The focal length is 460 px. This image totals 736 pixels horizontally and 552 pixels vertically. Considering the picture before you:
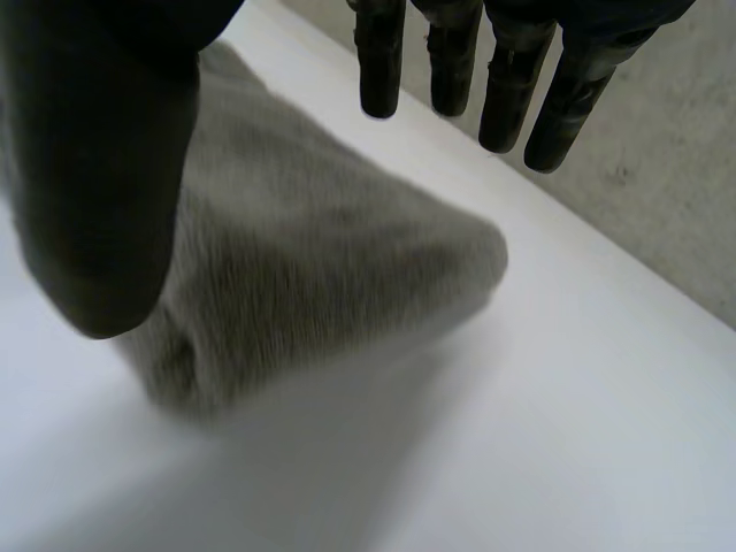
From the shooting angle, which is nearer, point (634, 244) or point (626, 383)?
point (626, 383)

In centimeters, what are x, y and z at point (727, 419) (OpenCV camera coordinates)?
(32.4, 13.1, 40.0)

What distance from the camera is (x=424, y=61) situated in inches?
28.12

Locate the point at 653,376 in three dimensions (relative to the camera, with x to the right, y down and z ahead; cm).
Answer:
(26.2, 9.4, 40.5)

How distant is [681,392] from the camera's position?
40.4 cm

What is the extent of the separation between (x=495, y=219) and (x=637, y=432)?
0.245m

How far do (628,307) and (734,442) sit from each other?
14.7cm

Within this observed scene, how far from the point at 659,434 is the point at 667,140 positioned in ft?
1.220

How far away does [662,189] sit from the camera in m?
0.559

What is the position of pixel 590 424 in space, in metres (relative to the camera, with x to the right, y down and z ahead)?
(0.170, 0.115, 0.338)

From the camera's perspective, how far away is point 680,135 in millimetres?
538

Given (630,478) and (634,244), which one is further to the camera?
(634,244)

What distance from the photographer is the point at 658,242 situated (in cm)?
57.4

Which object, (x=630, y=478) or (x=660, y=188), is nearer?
(x=630, y=478)

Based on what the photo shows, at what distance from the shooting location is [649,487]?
1.045 ft

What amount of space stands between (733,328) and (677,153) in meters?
0.222

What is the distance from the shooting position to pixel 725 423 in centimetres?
39.4

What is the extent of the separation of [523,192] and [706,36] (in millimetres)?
255

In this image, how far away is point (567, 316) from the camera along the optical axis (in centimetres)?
41.4

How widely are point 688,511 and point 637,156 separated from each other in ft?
1.381

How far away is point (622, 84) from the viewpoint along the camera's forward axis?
0.563 metres
